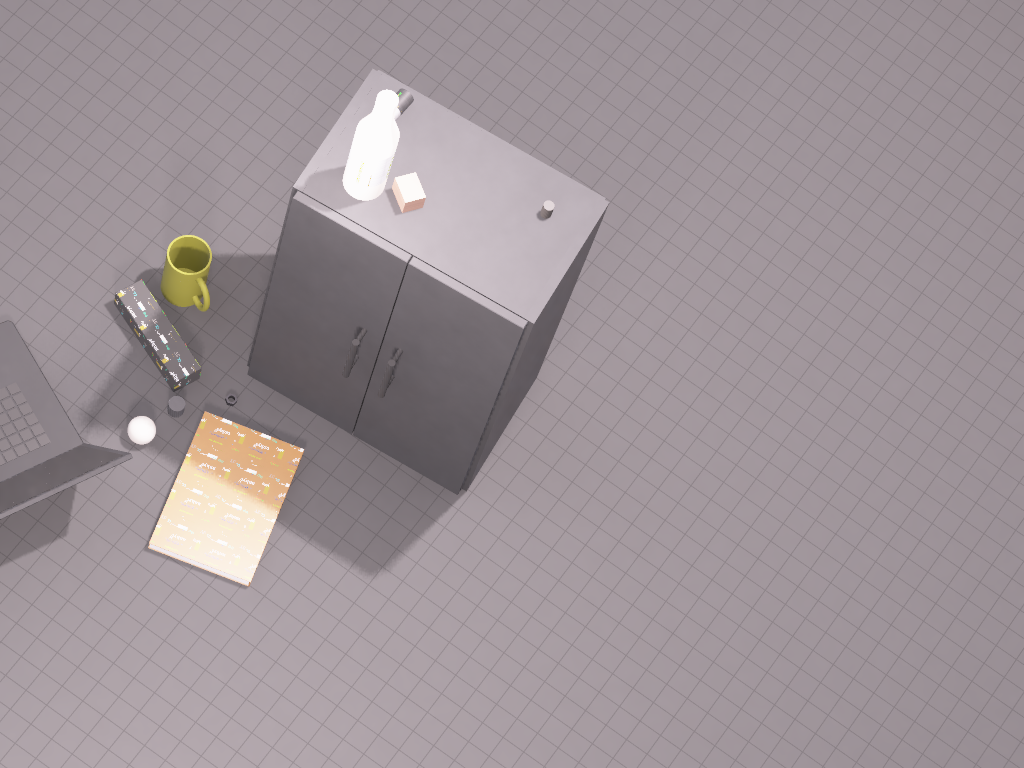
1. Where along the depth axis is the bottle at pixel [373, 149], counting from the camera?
16.8 ft
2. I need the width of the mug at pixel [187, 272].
0.2 ft
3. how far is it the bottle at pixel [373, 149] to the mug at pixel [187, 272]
2.5 ft
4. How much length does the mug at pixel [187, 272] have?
0.4 ft
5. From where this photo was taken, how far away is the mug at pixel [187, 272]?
19.0 ft
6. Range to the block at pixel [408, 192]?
17.2 ft
